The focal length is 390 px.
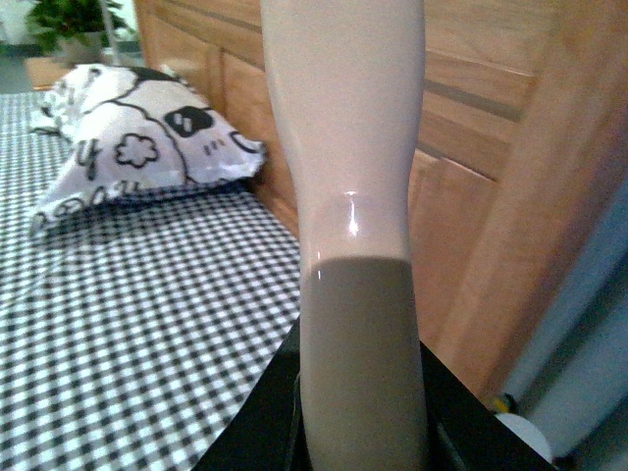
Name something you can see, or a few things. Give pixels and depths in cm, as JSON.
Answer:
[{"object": "bed cover", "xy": [129, 324], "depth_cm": 49.7}, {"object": "pillow", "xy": [138, 147], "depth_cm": 64.8}, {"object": "brush", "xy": [343, 147], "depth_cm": 8.1}, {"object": "headboard", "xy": [481, 128], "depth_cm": 34.8}]

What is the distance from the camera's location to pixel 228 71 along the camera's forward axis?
2.441ft

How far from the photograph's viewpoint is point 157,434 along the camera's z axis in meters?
0.39

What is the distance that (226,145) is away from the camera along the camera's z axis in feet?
2.37

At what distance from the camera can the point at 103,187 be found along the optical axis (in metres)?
0.62

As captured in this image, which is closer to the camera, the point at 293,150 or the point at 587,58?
the point at 293,150

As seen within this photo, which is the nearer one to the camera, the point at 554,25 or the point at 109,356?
the point at 554,25

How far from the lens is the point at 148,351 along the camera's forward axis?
0.47 meters

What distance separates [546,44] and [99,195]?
0.61 meters

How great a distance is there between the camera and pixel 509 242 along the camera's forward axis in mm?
354

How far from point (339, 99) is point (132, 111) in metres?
0.70

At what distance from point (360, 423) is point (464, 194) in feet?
1.16

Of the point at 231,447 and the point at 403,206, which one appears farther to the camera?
the point at 403,206

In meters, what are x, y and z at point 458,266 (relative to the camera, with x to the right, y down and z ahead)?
(0.151, 0.028, 0.407)

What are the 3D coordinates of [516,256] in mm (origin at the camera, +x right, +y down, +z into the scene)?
(183, 15, 352)

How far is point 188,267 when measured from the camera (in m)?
0.59

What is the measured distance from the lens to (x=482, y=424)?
0.06m

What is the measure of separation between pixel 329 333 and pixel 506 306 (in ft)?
1.18
